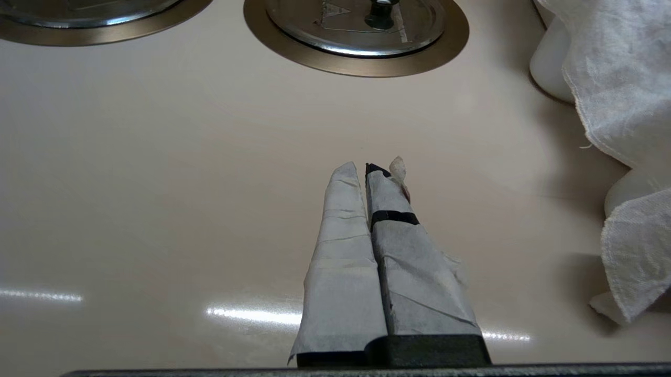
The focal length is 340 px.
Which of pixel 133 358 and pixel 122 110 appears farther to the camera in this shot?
pixel 122 110

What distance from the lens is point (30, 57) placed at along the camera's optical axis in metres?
0.335

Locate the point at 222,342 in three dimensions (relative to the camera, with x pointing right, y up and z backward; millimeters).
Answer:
(-68, -91, -198)

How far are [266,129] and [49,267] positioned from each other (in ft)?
0.605

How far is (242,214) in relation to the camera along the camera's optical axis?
0.823ft

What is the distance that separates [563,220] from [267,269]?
23.8 cm

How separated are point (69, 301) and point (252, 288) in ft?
0.360

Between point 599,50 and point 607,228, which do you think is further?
point 599,50

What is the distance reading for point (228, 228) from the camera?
0.797 feet

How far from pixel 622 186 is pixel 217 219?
0.313m

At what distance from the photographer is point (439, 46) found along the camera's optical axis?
0.418 meters

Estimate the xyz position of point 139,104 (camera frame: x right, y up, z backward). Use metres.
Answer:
(-0.182, 0.077, -0.308)

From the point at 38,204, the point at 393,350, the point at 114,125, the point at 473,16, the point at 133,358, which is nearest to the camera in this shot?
the point at 393,350

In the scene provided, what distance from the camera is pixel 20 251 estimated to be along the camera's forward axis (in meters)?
0.219

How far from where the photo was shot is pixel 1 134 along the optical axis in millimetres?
271

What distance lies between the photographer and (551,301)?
0.231 meters

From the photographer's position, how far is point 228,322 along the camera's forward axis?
0.674 ft

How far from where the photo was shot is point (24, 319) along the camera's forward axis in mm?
195

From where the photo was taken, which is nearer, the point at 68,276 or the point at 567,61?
the point at 68,276

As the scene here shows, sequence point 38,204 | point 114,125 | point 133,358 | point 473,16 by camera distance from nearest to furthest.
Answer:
point 133,358 → point 38,204 → point 114,125 → point 473,16

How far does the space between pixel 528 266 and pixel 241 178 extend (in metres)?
0.227

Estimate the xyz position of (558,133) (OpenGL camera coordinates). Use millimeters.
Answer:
(222, 56, -337)

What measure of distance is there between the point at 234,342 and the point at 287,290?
0.043 m
